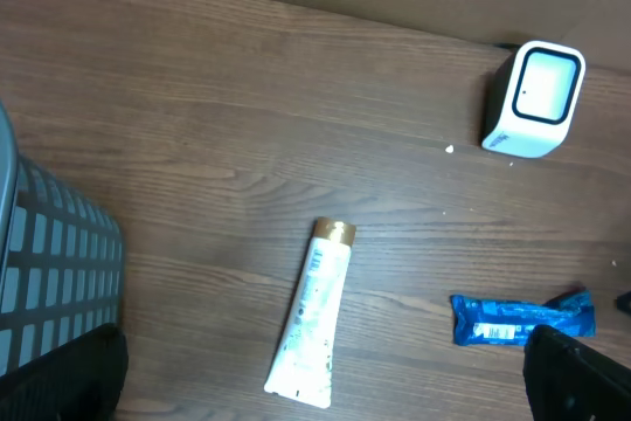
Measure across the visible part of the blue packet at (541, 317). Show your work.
Real size ~ 17.5 cm
Edge pixels: (457, 320), (593, 316)
Apparent size = sqrt((593 - 457)**2 + (320 - 316)**2) = 136 px
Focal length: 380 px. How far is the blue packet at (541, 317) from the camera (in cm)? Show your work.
Depth = focal length * real size / apparent size = 380 * 17.5 / 136 = 48.9 cm
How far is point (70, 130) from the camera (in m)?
0.480
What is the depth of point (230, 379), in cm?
44.6
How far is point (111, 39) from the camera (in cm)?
50.5
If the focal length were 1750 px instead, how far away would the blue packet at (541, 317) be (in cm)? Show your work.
Depth = focal length * real size / apparent size = 1750 * 17.5 / 136 = 225.2 cm
